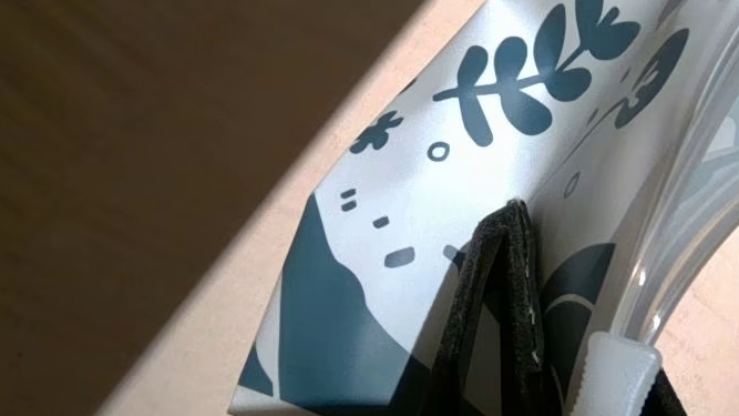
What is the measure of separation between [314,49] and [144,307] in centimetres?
10.3

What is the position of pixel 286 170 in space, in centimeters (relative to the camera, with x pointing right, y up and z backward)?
(-2.5, 1.2, -24.0)

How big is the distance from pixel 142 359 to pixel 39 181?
0.062 m

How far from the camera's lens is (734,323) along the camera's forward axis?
23.8 centimetres

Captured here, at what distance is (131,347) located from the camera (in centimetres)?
21.4

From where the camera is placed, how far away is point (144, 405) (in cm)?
20.8

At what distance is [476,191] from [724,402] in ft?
0.497

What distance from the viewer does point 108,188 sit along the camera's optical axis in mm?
231

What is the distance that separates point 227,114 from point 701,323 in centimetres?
17.5

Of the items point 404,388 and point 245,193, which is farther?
point 245,193

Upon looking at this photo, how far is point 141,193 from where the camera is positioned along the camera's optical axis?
232 millimetres

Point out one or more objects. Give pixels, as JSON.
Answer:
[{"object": "zip slider", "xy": [606, 389]}]

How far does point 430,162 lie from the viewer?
0.139 meters

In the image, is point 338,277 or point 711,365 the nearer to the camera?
point 338,277

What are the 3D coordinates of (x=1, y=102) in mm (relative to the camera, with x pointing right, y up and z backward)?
(-109, 31, -237)

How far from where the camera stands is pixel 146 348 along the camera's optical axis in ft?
0.703

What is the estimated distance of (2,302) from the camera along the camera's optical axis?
21.4cm

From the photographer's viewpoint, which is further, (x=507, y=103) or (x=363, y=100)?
(x=363, y=100)
